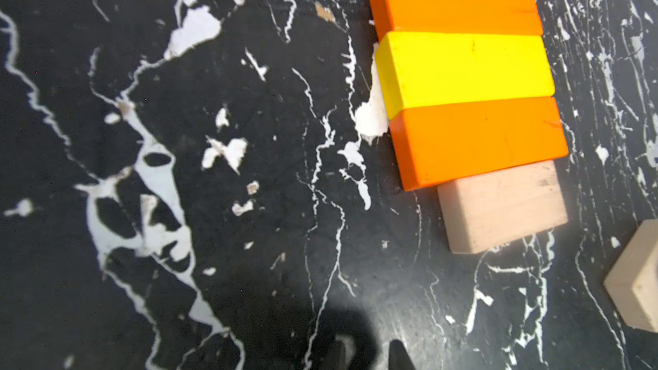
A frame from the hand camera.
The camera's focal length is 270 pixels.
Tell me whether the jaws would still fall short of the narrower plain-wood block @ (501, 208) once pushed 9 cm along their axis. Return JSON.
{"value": false}
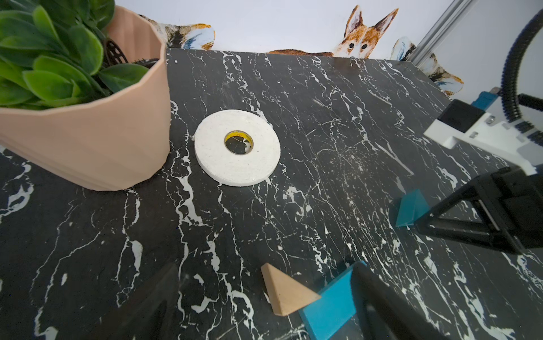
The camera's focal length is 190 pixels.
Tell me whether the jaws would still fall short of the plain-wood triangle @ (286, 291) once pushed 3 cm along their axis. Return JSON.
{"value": true}
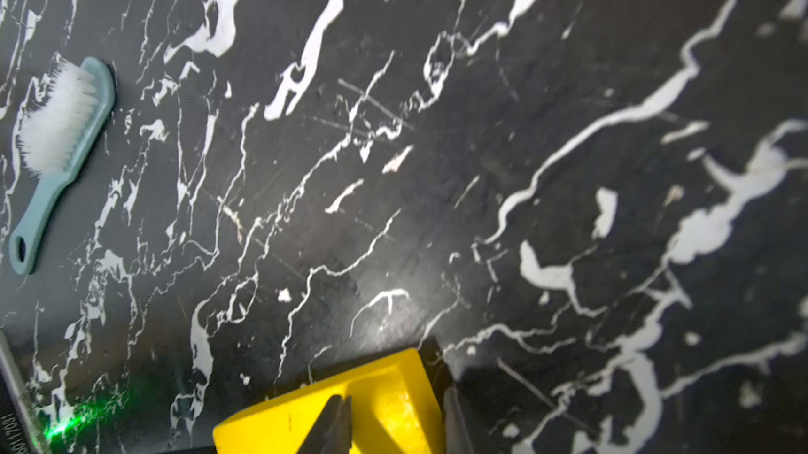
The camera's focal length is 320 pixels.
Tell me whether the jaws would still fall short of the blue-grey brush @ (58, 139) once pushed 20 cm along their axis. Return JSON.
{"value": false}
